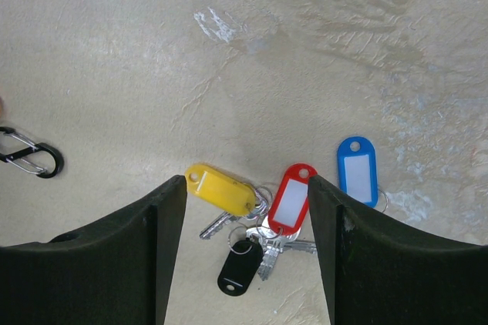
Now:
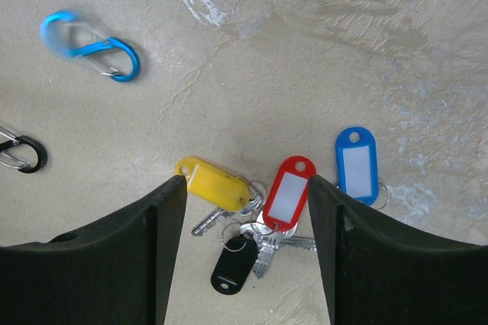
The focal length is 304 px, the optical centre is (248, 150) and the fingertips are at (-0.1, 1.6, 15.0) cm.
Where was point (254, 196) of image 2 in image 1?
[259, 201]
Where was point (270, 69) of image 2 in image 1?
[275, 82]
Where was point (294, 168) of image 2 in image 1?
[298, 175]
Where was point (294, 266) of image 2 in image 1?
[298, 269]
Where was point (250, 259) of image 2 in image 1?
[255, 262]
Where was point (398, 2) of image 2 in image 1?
[395, 21]
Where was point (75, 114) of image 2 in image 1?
[91, 123]
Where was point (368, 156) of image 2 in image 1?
[368, 164]
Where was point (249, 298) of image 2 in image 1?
[254, 299]
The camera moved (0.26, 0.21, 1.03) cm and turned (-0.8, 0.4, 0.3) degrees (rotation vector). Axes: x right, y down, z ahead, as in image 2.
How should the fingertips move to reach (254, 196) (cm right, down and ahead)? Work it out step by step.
In image 1: (259, 201)
Lens distortion: small
With the camera's turn undone = (259, 201) rotated by (0.8, -0.4, -0.3) degrees = (257, 197)
Disparity in x = 257 - 254 = 3 px, too small to triangulate
Depth ~ 18.6 cm
Right of the camera = (x - centre x) * depth / focal length = (254 - 248) * 18.6 / 304 = 0.4 cm
Down from the camera = (y - centre y) * depth / focal length = (196 - 150) * 18.6 / 304 = 2.8 cm
From the fingertips = (right, down, depth) - fingertips = (0.4, 2.8, 18.6) - (-0.1, 1.6, 15.0) = (0.5, 1.2, 3.6) cm
Between the fingers? no
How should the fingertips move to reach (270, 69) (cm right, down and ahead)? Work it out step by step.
In image 1: (275, 82)
Lens distortion: small
With the camera's turn undone = (275, 82) rotated by (0.8, -0.4, -0.3) degrees = (273, 77)
Disparity in y = 77 - 69 = 8 px, too small to triangulate
Depth ~ 16.6 cm
Right of the camera = (x - centre x) * depth / focal length = (270 - 248) * 16.6 / 304 = 1.2 cm
Down from the camera = (y - centre y) * depth / focal length = (69 - 150) * 16.6 / 304 = -4.4 cm
From the fingertips = (right, down, depth) - fingertips = (1.2, -4.4, 16.6) - (-0.1, 1.6, 15.0) = (1.3, -6.0, 1.6) cm
Between the fingers? no
